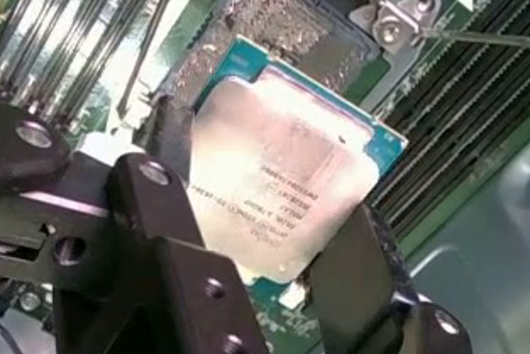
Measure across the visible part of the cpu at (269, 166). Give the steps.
Actual size: about 4.4 cm
Endpoints: (193, 114), (345, 218)
Size in the image = sqrt((345 - 193)^2 + (218 - 114)^2) = 184 px
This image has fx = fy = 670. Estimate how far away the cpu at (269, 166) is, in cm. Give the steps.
Distance from the camera = focal length * actual size / size in the image = 670 * 4.4 / 184 = 16.0 cm
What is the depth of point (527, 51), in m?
0.21
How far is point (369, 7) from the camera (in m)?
0.21
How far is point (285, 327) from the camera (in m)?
0.28
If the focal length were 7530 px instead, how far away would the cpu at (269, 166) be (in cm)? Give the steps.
Distance from the camera = focal length * actual size / size in the image = 7530 * 4.4 / 184 = 180.1 cm
